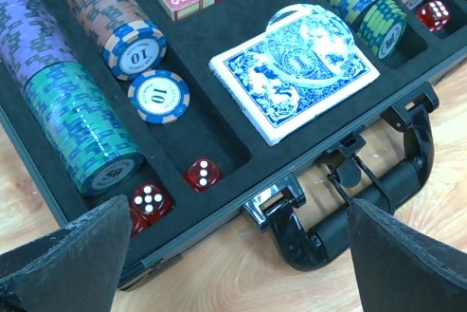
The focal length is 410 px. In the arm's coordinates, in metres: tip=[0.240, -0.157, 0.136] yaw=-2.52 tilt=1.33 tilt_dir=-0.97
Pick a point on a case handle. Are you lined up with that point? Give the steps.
Case handle: at (311, 247)
Where the gripper would land if lowered vertically: (220, 268)
Offset right in the image ≈ 0.054 m
Offset up in the image ≈ 0.010 m
Image right, in the arm's axes = (cos(yaw), sin(yaw)) = (cos(-2.52), sin(-2.52)) = (-0.813, -0.582)
Image up, in the arm's axes = (-sin(yaw), cos(yaw)) = (0.582, -0.813)
Move = offset right * image right + offset up * image up = 0.054 * (-0.813, -0.582) + 0.010 * (0.582, -0.813) = (-0.038, -0.040) m
Goal = tip + move = (0.240, -0.157) + (-0.038, -0.040) = (0.202, -0.197) m
Distance to move = sqrt((-0.038)^2 + (-0.040)^2) = 0.055 m
Lined up (within 0.02 m)? 0.055 >= 0.02, so no
